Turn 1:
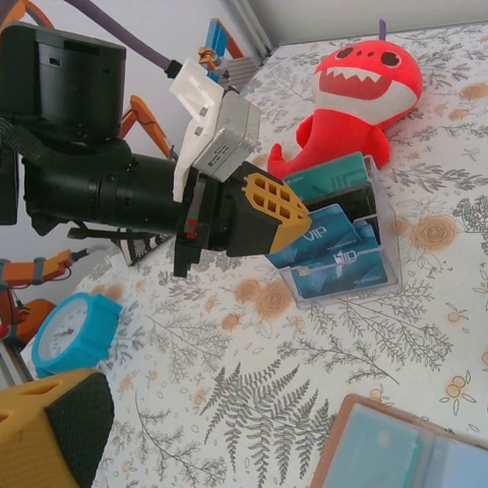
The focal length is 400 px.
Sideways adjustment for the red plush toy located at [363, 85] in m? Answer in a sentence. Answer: It's 0.069 metres right.
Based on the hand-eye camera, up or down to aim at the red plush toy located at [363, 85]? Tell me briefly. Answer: Up, in the image.
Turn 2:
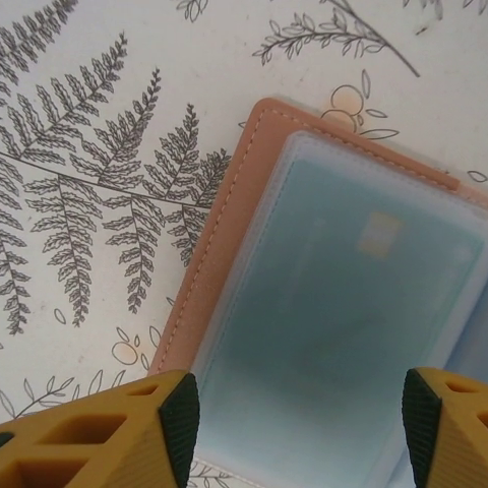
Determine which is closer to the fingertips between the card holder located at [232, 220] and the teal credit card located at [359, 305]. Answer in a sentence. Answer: The answer is the teal credit card.
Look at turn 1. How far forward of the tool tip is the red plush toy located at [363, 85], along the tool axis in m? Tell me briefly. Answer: Roughly 0.394 metres ahead of the tips.
